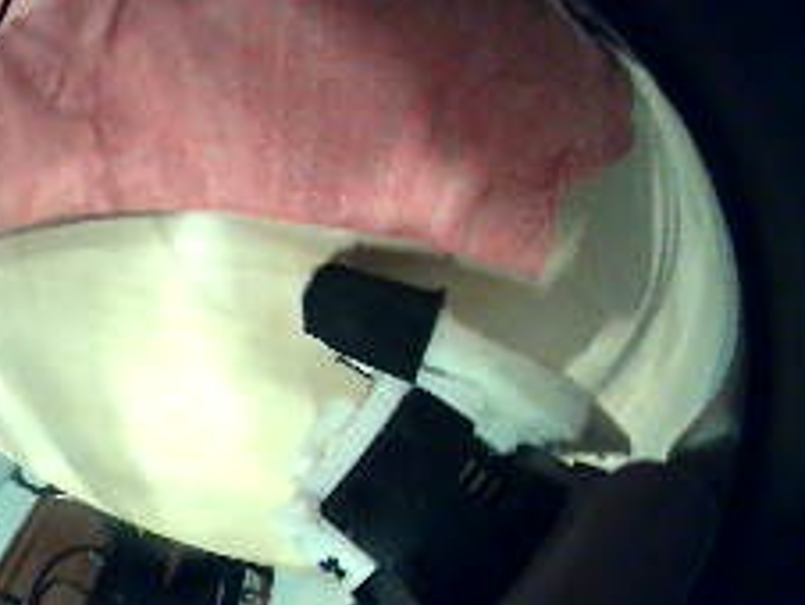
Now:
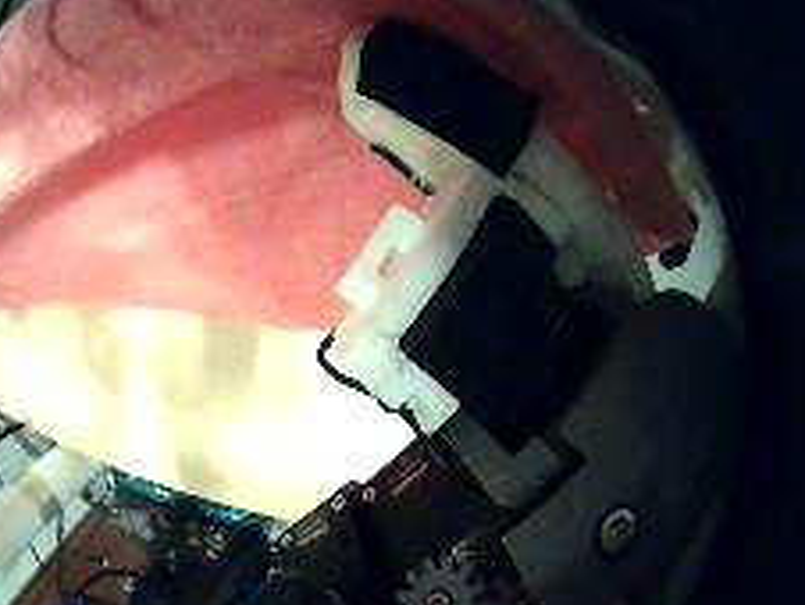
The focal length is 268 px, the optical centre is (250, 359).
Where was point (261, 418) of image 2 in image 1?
[207, 461]
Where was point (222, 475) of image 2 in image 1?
[155, 516]
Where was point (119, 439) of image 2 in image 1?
[7, 440]
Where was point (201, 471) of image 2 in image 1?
[122, 504]
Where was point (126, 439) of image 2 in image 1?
[13, 443]
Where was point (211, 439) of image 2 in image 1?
[119, 473]
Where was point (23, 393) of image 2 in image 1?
out of view
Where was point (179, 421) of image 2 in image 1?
[58, 436]
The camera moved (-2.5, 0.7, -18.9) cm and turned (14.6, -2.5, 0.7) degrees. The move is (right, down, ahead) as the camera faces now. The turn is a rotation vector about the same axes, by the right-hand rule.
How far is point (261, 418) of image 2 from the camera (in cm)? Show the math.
Same point in image 1: (207, 461)
Lens distortion: small
Without the rotation = (207, 461) rotated by (-14.6, 2.5, -0.7) degrees = (215, 549)
Disparity in y = 549 − 418 = 131 px
Pixels from centre = 549 − 359 = 190 px
Depth = (focal length × move down − pixels from centre × move ahead) / disparity = (268 × 0.7 − 190 × (-18.9)) / 131 = (187.6 − (-3591)) / 131 = 3778.6 / 131 = 28.8 cm
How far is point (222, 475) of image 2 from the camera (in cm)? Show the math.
Same point in image 1: (155, 516)
Lens distortion: too large to triangulate
Depth by eye ≈ 33.2 cm
